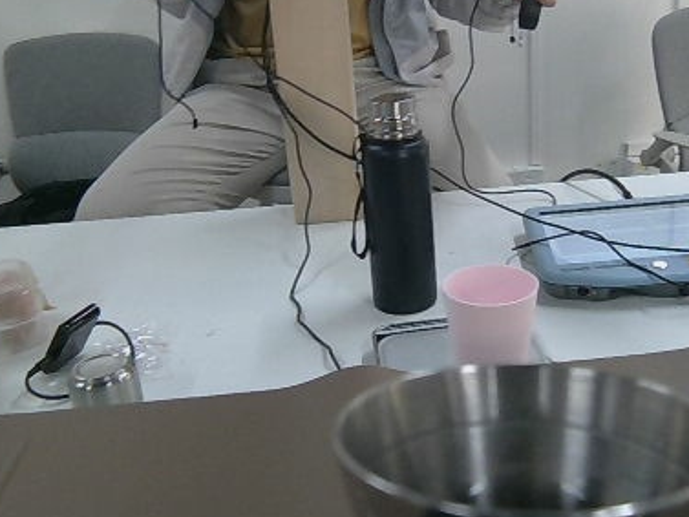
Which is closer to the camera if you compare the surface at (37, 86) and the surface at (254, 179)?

the surface at (254, 179)

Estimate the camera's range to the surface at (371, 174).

about 85.5 cm

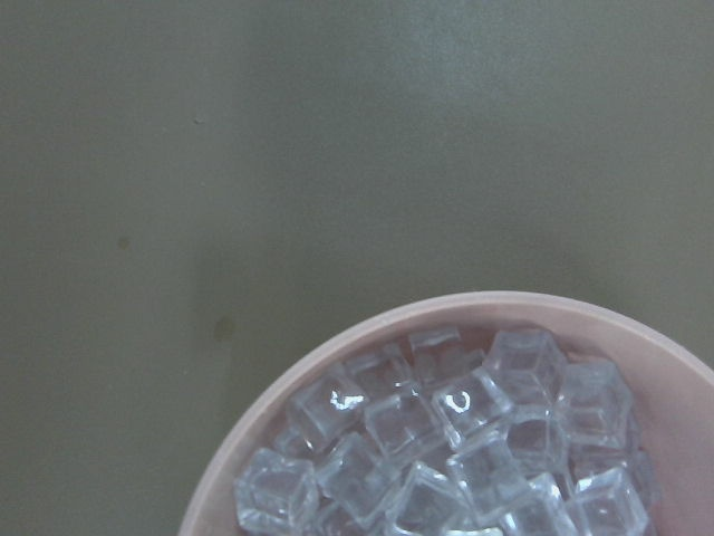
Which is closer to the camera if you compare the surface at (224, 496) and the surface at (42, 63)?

the surface at (224, 496)

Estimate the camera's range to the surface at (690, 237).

about 26.6 cm

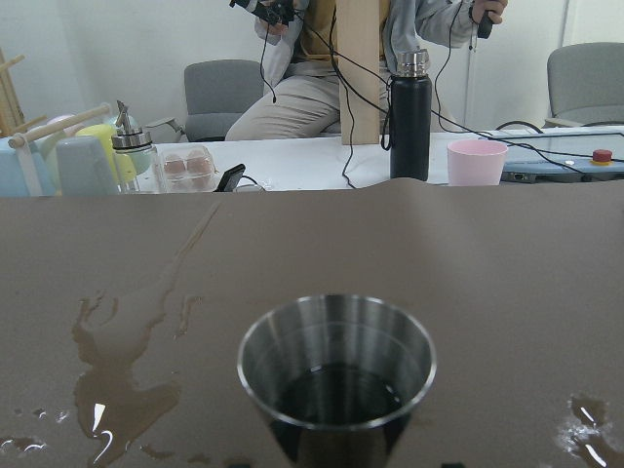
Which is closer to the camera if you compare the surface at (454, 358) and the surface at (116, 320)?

the surface at (454, 358)

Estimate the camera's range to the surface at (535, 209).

about 45.2 cm

